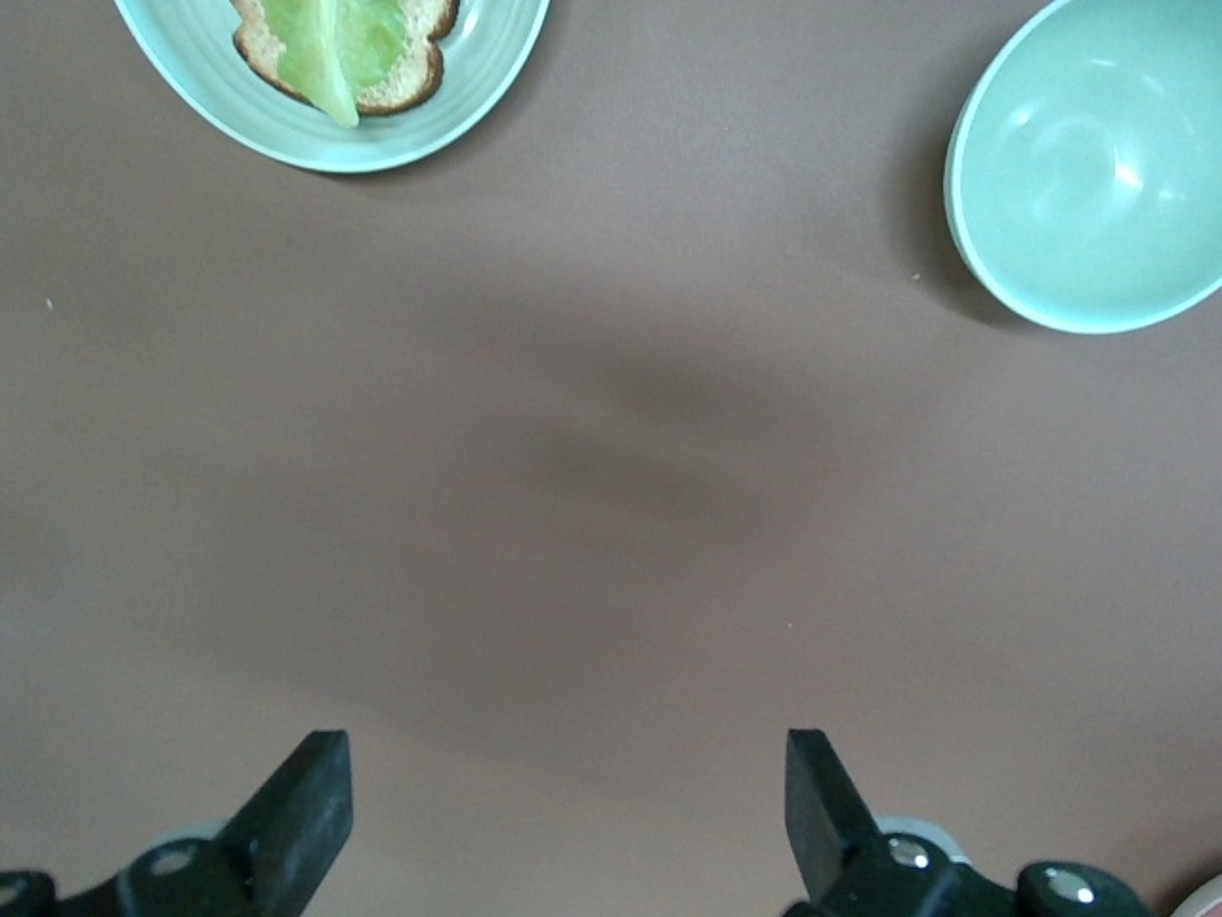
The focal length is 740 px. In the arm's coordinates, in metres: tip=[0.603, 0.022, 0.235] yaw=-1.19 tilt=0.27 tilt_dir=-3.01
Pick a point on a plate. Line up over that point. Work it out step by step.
Plate: pixel (184, 37)
Where the gripper would land: (626, 428)
Error right in the picture ≈ -0.199 m
Error up in the picture ≈ 0.187 m
Picture right, in the arm's axes = (cos(yaw), sin(yaw)) = (cos(-1.19), sin(-1.19)) = (0.372, -0.928)
Picture up, in the arm's axes = (-sin(yaw), cos(yaw)) = (0.928, 0.372)
Move = error right × picture right + error up × picture up = -0.199 × (0.372, -0.928) + 0.187 × (0.928, 0.372) = (0.100, 0.254) m
Target = tip + move = (0.603, 0.022) + (0.100, 0.254) = (0.703, 0.276) m
Distance to move = √(0.100² + 0.254²) = 0.273 m
Lined up before the move (within 0.02 m)? 0.273 ≥ 0.02, so no
